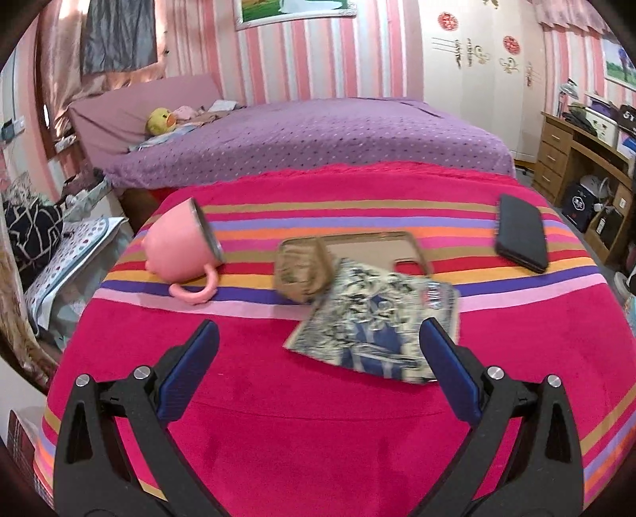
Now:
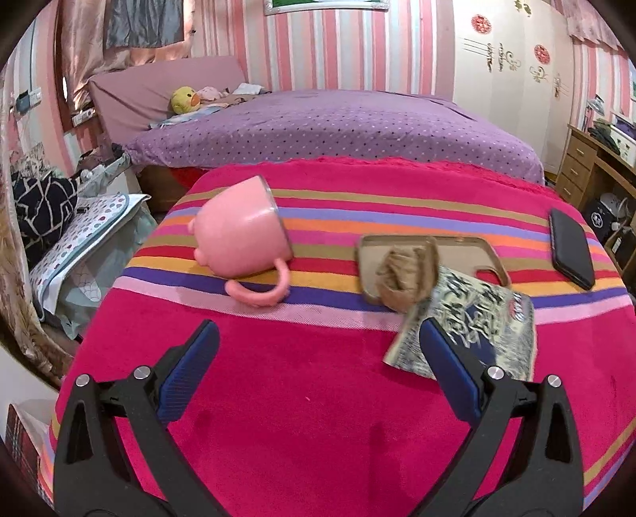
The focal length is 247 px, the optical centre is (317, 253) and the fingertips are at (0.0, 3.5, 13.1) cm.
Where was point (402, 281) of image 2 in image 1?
[294, 275]
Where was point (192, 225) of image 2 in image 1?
[144, 242]
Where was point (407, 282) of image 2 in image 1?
[300, 276]
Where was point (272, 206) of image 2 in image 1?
[198, 223]
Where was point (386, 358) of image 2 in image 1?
[286, 343]
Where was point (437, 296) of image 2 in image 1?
[338, 288]
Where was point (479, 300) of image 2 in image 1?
[386, 290]
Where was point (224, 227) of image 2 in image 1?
[164, 242]
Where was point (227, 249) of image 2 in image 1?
[168, 259]
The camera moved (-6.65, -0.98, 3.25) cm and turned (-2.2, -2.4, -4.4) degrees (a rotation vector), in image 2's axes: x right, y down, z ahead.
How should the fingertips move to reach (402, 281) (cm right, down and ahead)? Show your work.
Same point in image 1: (294, 275)
Lens distortion: small
Without the rotation = (294, 275) rotated by (2.2, 2.4, 4.4) degrees = (303, 264)
Shift in x = 303 − 402 = -99 px
Pixels from centre = 303 − 317 = -14 px
Depth = (focal length × move right − pixels from centre × move ahead) / shift = (247 × (-6.65) − (-14) × 3.25) / (-99) = (-1642.55 − (-45.5)) / (-99) = -1597.05 / (-99) = 16.1 cm
Right of the camera ≈ 5.8 cm
Down from the camera ≈ 1.9 cm
Offset = (right, down, depth) − fingertips = (5.8, 1.9, 16.1) − (0.0, 3.5, 13.1) = (5.8, -1.6, 3.0) cm
Between the fingers? no
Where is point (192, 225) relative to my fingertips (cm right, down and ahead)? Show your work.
Same point in image 1: (144, 242)
Lens distortion: too large to triangulate
Depth ≈ 18.1 cm
Right of the camera ≈ -10.1 cm
Down from the camera ≈ -2.2 cm
Offset = (right, down, depth) − fingertips = (-10.1, -2.2, 18.1) − (0.0, 3.5, 13.1) = (-10.1, -5.7, 5.0) cm
Between the fingers? no
